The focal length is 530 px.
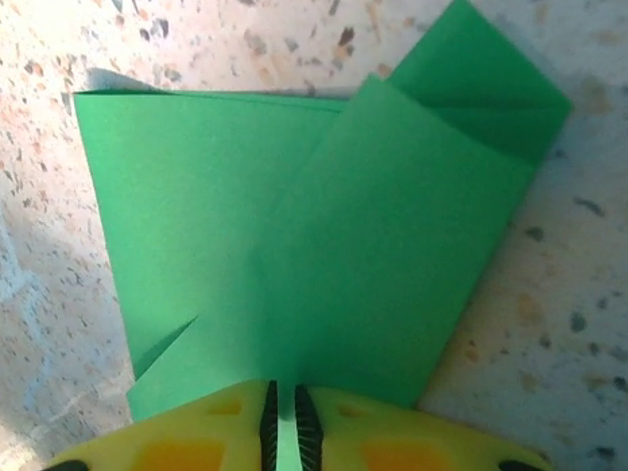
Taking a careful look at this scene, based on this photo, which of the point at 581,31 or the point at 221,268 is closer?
the point at 581,31

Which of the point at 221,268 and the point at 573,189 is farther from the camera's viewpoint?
the point at 221,268

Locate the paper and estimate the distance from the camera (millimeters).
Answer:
(307, 220), 74 millimeters

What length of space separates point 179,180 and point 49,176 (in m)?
0.05

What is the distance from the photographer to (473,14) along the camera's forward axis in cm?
5.2

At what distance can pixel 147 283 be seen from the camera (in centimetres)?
10.4

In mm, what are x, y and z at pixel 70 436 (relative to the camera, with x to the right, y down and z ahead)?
(-85, 70, 181)

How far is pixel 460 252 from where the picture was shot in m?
0.06

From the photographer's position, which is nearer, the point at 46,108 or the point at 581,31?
the point at 581,31

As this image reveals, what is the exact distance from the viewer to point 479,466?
2.50 inches

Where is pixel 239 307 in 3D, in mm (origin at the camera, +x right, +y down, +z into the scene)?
(-13, 12, 91)

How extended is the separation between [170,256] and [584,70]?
0.235 feet

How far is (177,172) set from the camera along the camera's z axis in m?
0.09

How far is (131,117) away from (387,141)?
0.05m

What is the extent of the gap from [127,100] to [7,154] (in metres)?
0.06

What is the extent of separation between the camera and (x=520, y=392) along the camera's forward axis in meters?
0.07

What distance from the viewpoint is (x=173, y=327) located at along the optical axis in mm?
105

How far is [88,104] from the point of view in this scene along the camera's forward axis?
0.296ft
